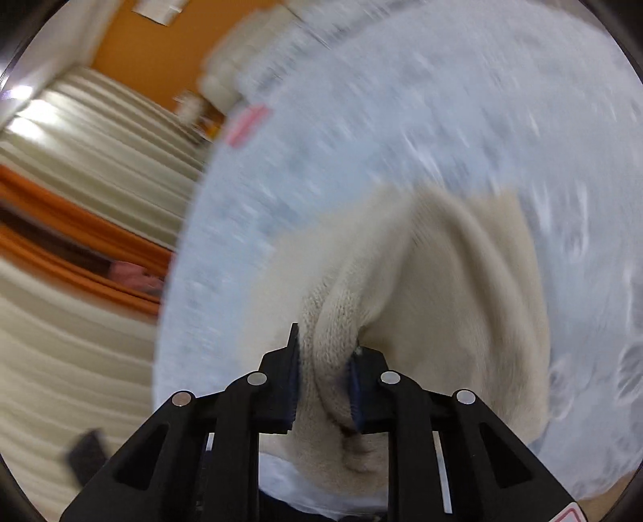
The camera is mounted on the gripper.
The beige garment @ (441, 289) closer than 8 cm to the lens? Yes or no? No
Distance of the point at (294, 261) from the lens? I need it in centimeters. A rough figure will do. It's 35 cm away.
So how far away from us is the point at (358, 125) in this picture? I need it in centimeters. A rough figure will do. It's roughly 39 cm from the lens.
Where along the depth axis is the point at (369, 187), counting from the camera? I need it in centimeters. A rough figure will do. 31 cm or so.
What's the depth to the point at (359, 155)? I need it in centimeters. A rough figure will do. 35 cm, roughly.
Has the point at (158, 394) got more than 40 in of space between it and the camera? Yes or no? No
